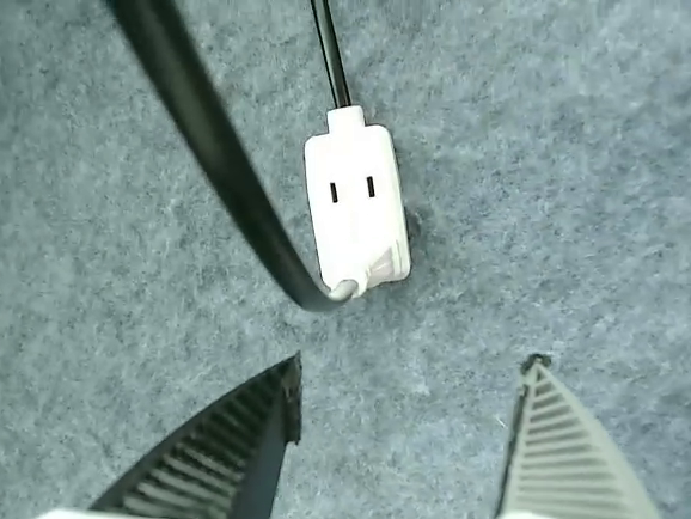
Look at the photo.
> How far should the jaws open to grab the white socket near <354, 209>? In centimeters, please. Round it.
Roughly 3 cm.
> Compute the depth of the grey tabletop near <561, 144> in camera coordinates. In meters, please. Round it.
The camera is 0.18 m from the grey tabletop near <561, 144>.
